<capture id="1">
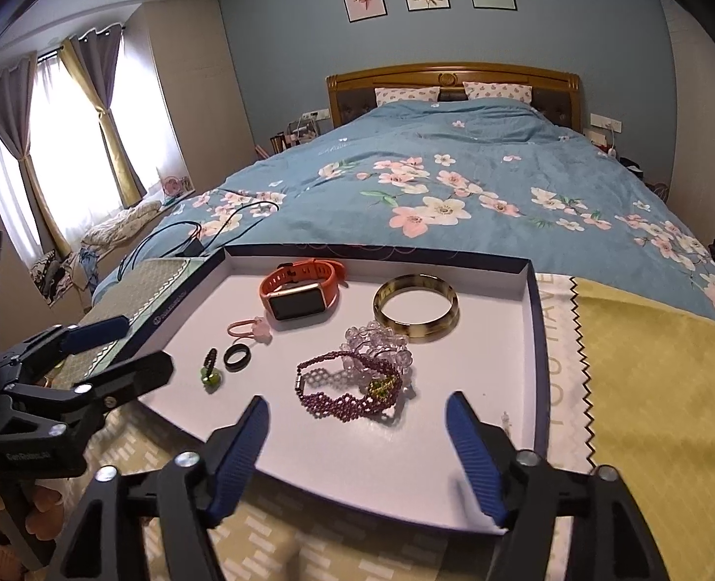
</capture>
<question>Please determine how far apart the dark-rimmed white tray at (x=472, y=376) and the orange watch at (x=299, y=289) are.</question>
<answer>~0.13 m</answer>
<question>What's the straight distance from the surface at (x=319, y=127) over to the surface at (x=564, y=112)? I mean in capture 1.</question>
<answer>~1.87 m</answer>
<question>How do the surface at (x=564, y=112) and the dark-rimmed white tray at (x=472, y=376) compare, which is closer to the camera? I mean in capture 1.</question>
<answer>the dark-rimmed white tray at (x=472, y=376)</answer>
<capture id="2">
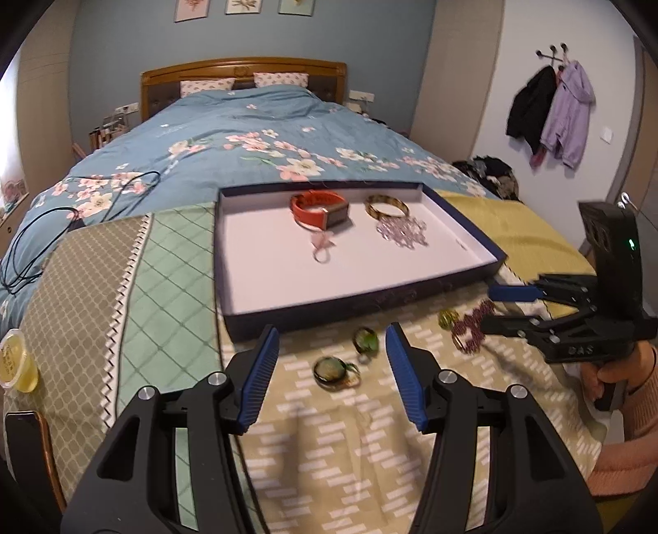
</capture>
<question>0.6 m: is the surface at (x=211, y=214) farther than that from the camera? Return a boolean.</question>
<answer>false</answer>
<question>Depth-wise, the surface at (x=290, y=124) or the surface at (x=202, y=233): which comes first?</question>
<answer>the surface at (x=202, y=233)</answer>
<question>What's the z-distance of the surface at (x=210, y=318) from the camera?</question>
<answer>~0.17 m</answer>
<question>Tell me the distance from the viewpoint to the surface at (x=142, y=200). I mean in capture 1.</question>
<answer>~1.99 m</answer>
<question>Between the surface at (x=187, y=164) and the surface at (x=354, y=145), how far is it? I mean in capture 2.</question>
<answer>~0.66 m</answer>
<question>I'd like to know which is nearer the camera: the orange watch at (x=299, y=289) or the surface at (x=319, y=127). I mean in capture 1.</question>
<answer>the orange watch at (x=299, y=289)</answer>
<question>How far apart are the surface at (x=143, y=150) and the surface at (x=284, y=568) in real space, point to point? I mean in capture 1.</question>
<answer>~2.84 m</answer>
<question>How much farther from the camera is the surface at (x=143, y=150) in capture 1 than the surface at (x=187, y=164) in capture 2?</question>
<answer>1.38 m</answer>
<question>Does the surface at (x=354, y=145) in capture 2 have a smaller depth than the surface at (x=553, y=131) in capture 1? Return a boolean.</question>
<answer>true</answer>
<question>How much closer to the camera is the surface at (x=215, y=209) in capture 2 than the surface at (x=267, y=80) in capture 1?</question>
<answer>1.89 m</answer>
